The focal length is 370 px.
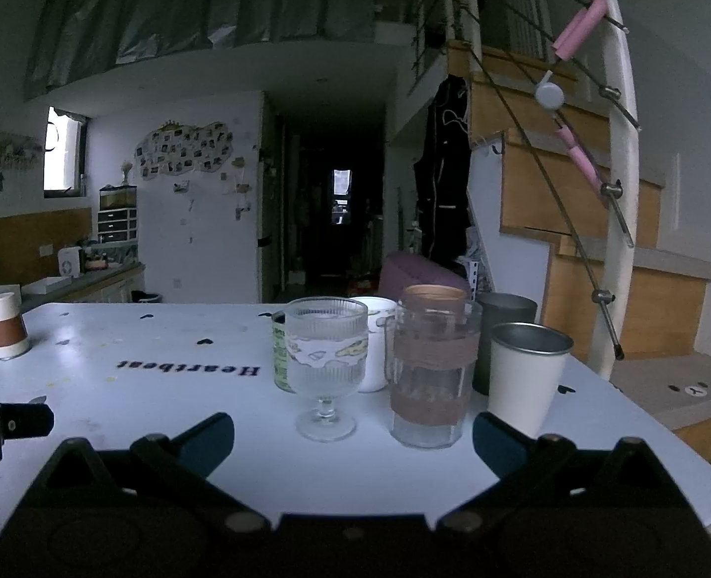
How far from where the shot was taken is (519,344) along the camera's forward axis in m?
0.315

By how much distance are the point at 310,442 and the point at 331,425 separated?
33 mm

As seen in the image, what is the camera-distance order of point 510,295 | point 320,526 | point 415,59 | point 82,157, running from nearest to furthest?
point 320,526, point 510,295, point 415,59, point 82,157

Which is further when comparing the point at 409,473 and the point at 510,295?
the point at 510,295

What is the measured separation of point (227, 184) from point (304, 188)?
1.535 m

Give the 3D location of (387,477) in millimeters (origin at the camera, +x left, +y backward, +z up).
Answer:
(-26, -268, -150)

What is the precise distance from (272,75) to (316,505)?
279.0 centimetres

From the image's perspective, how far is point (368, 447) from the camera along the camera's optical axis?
0.309 m

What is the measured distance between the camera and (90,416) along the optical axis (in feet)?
1.010

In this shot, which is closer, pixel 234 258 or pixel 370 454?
pixel 370 454

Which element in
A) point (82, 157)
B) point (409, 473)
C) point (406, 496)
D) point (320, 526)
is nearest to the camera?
point (320, 526)

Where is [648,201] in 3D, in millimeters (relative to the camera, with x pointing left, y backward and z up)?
(-848, -807, 282)

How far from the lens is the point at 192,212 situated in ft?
9.272

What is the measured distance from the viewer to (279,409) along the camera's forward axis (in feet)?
1.201

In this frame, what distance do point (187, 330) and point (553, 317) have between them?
67.2 cm

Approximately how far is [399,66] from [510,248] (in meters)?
1.942

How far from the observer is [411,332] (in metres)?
0.298

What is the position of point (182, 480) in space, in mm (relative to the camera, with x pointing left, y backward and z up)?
(36, -62, -38)

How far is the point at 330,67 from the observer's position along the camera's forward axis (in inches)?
87.58

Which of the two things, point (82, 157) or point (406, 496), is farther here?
point (82, 157)

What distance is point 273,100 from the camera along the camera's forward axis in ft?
9.547

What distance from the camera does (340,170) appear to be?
426.6 cm

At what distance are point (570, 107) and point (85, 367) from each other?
1.422 metres
